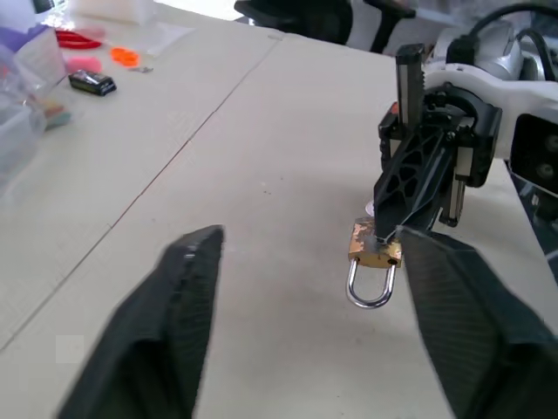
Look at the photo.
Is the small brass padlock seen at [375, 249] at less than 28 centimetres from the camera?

yes

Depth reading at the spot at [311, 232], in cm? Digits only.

29.7

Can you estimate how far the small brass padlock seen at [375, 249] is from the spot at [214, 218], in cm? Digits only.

17.8

